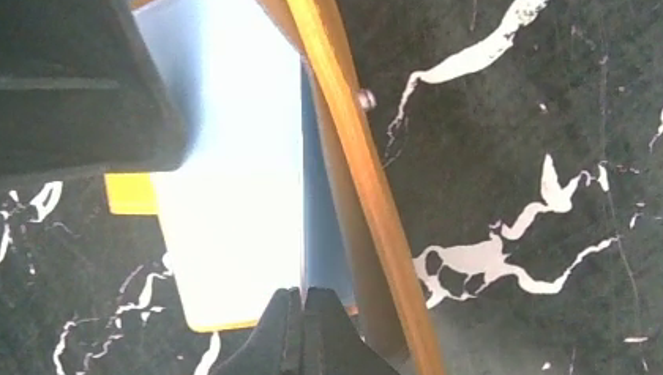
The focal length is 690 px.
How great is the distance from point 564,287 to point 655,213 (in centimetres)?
2.7

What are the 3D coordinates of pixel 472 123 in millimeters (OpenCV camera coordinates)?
(34, -15, 165)

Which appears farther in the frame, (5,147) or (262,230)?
(262,230)

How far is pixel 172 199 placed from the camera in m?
0.198

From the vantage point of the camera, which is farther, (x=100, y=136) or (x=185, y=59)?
(x=185, y=59)

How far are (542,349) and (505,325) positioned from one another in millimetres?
10

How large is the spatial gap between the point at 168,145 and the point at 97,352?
0.331 feet

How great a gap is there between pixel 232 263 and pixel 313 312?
7.5cm

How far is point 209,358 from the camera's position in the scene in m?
0.218

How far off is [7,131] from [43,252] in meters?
0.116

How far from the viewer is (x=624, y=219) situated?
0.153 meters

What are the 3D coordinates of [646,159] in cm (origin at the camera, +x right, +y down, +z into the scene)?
(6.8, -0.6, 14.9)

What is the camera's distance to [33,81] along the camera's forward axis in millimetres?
141

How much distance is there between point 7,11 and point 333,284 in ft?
0.277

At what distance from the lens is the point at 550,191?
0.523 ft

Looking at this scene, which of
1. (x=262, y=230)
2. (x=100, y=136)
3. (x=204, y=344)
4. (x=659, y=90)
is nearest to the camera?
(x=659, y=90)

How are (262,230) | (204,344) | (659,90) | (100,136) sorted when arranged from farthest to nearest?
(204,344), (262,230), (100,136), (659,90)

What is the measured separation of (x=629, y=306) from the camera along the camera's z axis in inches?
6.11

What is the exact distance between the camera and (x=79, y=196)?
235mm

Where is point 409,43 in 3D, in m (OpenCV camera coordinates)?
(0.019, -0.035, 0.170)

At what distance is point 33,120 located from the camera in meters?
0.150

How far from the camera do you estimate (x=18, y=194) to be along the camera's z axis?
25.1 centimetres

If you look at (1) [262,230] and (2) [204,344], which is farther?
(2) [204,344]
